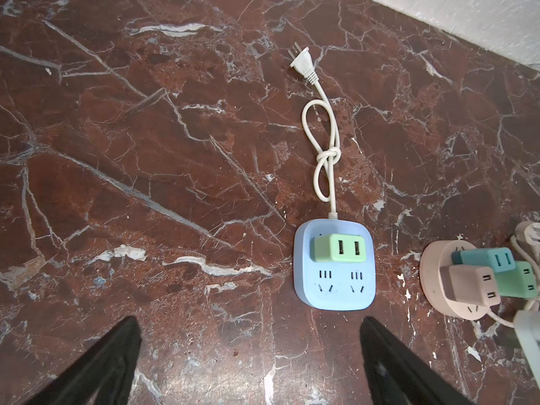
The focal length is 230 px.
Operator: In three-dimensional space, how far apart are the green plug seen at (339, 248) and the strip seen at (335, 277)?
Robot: ~5.7 cm
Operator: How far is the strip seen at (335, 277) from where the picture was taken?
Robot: ~27.4 cm
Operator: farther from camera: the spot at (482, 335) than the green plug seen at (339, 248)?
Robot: Yes
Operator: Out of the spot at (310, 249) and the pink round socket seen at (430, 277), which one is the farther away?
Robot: The pink round socket seen at (430, 277)
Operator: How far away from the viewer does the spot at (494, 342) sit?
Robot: ~37.5 cm
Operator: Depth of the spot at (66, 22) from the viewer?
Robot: ~25.6 cm
